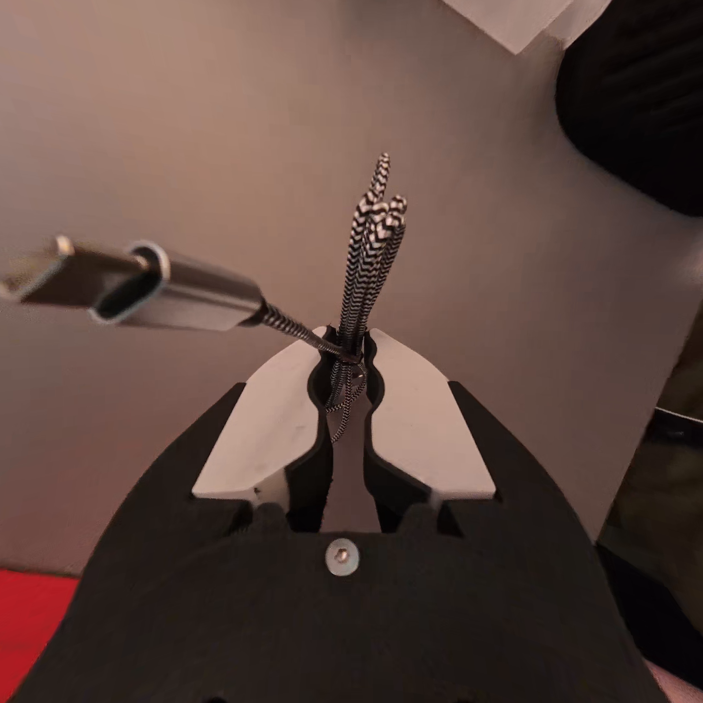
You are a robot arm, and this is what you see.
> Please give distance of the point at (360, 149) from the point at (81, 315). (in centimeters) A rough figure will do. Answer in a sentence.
The estimated distance from the point at (81, 315) to the point at (360, 149) is 21 centimetres.
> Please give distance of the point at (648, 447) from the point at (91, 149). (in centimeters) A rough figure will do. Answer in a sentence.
The estimated distance from the point at (91, 149) to the point at (648, 447) is 50 centimetres.
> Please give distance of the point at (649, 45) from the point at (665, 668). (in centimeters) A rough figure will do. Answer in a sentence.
The estimated distance from the point at (665, 668) to the point at (649, 45) is 59 centimetres.
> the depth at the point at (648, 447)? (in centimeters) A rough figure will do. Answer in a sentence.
From the viewpoint of this photo, the point at (648, 447) is 28 centimetres away.
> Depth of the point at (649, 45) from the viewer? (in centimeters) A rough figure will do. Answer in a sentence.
In camera coordinates, the point at (649, 45) has a depth of 19 centimetres.
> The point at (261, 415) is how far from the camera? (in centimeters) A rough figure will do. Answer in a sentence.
The point at (261, 415) lies at roughly 8 centimetres from the camera.
